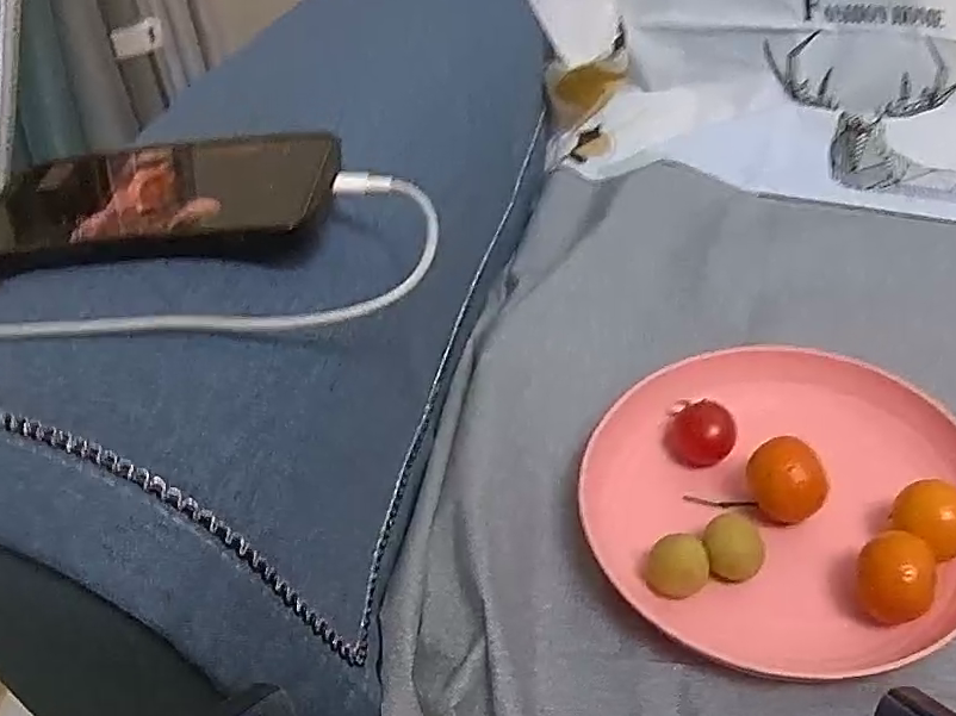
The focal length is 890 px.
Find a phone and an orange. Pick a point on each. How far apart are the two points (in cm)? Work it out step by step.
Phone: at (253, 191), depth ≈ 32.1 cm
Orange: at (895, 567), depth ≈ 35.5 cm
Difference across the image ≈ 30.2 cm
Depth difference = 35.5 - 32.1 = 3.4 cm
Distance = sqrt(difference across the image^2 + depth difference^2) = sqrt(30.2^2 + 3.4^2) = 30.4 cm
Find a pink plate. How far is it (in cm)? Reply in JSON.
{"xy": [795, 621], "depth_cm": 37.2}
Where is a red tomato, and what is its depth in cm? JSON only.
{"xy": [703, 433], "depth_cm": 42.7}
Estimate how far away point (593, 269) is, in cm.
53.4
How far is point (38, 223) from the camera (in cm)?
30.8
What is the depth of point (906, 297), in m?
0.538
